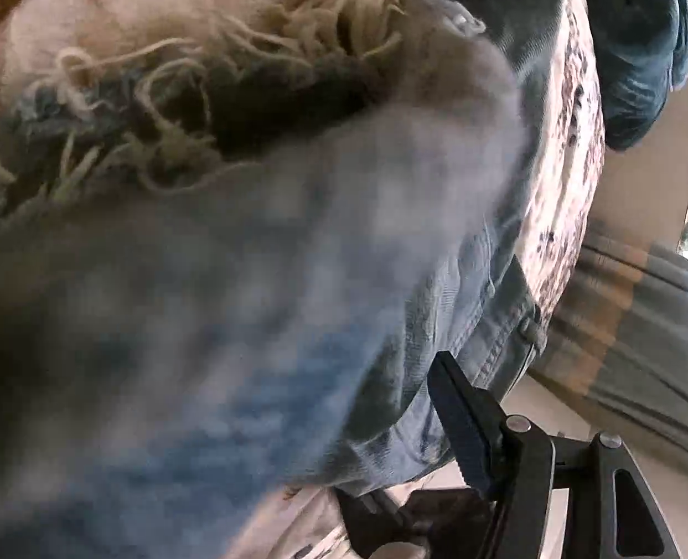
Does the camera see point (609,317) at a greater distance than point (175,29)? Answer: Yes
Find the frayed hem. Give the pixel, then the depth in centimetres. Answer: (122,123), 6.7 centimeters
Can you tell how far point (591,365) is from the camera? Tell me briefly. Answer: Close to 118.6 centimeters.
